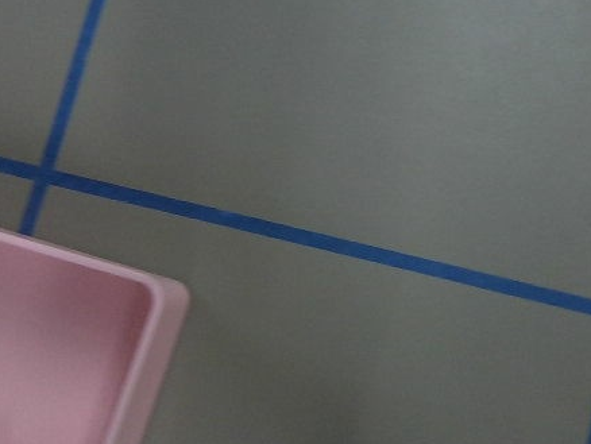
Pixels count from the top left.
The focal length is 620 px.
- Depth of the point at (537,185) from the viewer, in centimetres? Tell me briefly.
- Estimated at 40.4 cm.
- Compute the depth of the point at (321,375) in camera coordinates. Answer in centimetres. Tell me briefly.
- It's about 40.7 cm away.
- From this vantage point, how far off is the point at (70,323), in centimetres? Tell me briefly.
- Close to 41.6 cm.
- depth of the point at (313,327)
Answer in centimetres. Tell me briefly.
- I'd estimate 40.9 cm.
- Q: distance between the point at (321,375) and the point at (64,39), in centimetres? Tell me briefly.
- It comes to 28.6 cm.
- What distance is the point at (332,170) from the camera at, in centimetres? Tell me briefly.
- 41.4 cm.
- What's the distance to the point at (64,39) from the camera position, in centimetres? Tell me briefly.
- Its depth is about 43.1 cm.
